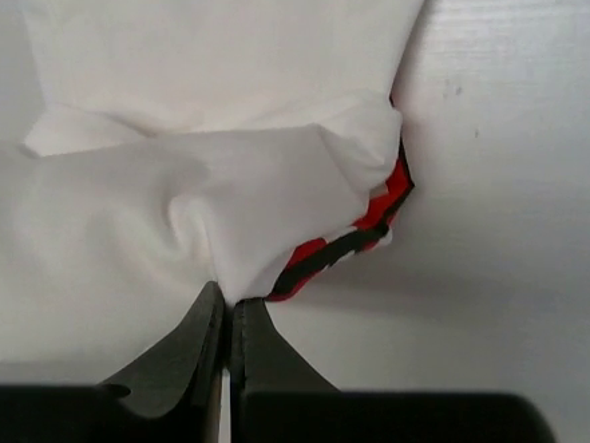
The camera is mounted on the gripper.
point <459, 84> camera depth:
11 inches
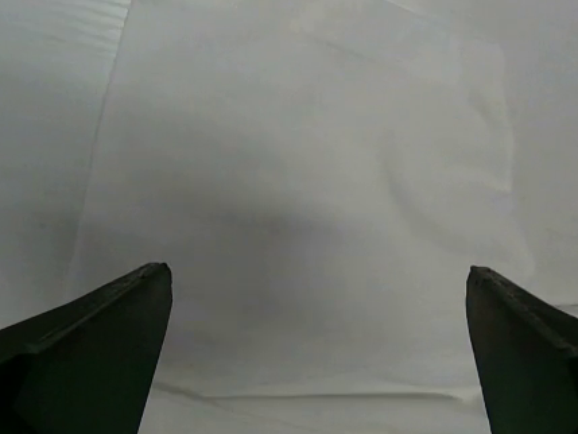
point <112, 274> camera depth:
9 inches
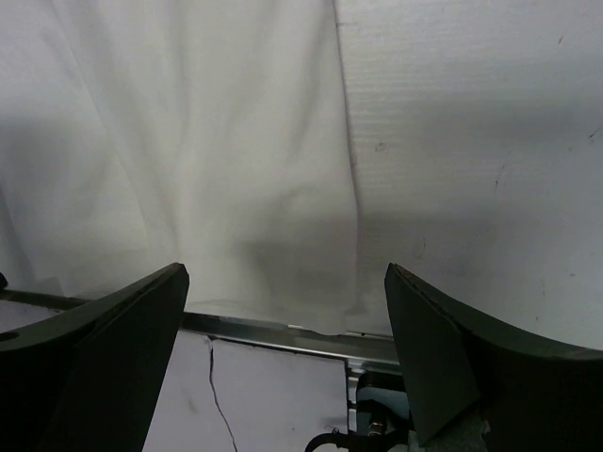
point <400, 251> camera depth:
7 inches
